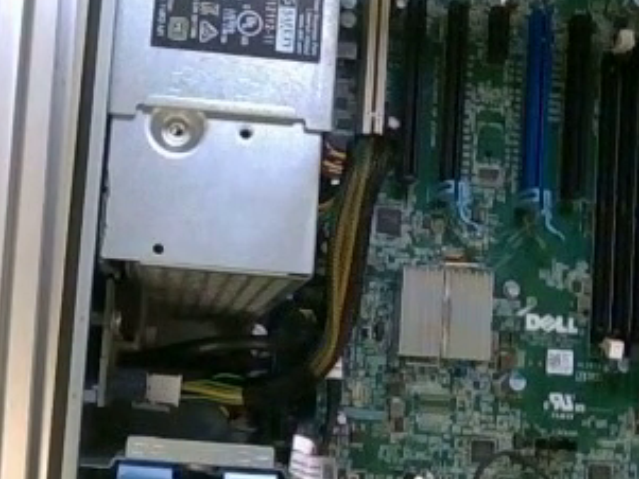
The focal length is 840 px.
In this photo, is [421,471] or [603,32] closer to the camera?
[421,471]

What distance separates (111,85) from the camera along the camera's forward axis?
24.2 cm

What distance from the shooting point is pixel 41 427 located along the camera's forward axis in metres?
0.376

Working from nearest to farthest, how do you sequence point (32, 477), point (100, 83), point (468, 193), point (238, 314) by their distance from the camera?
1. point (100, 83)
2. point (238, 314)
3. point (32, 477)
4. point (468, 193)

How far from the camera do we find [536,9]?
17.06 inches

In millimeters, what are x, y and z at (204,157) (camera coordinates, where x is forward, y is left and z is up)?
(245, 34, 23)

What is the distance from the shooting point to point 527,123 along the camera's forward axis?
0.422 m

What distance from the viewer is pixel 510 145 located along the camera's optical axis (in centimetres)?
42.2

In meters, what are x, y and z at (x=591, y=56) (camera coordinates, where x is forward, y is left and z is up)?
(0.436, -0.129, 0.087)

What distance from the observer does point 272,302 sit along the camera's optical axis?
31.0 centimetres

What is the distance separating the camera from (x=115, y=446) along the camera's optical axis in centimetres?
25.7

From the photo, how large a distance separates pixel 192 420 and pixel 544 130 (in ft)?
0.747

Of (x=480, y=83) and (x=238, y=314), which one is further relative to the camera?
(x=480, y=83)

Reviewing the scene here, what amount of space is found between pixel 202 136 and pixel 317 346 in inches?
4.09

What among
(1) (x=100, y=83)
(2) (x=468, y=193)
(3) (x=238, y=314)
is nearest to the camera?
(1) (x=100, y=83)

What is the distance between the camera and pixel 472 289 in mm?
398

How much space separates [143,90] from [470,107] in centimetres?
21.6

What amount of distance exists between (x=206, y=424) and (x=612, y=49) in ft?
0.907

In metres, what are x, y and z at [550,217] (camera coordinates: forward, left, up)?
(0.418, -0.109, 0.009)

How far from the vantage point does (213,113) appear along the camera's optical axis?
0.811 feet

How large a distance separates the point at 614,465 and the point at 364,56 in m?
0.226

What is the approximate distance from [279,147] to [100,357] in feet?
0.274
